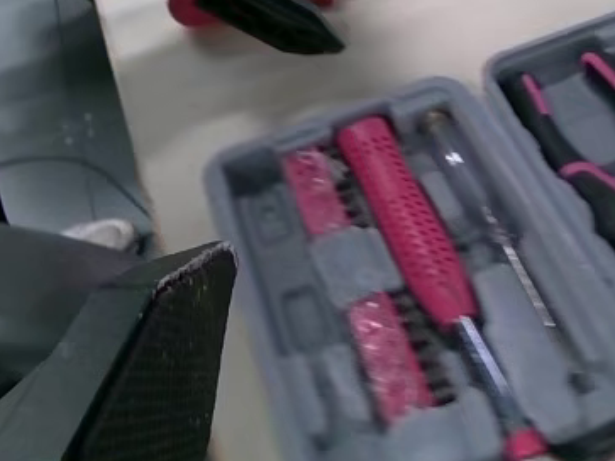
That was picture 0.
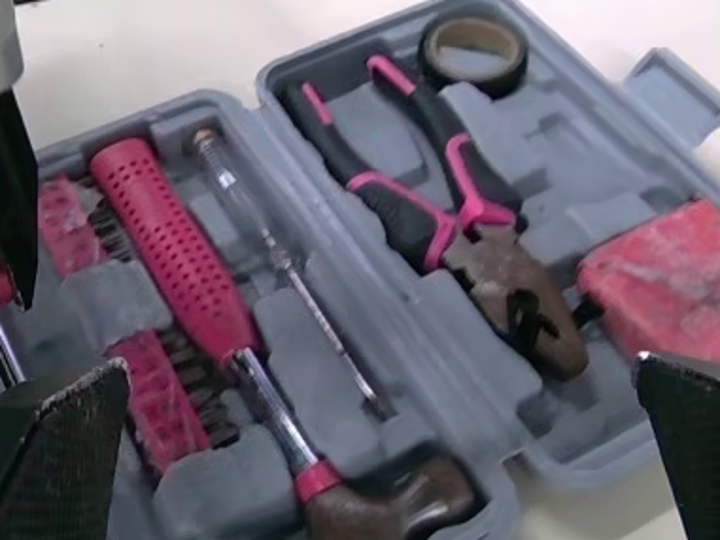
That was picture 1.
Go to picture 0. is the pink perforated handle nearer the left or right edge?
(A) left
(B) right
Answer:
B
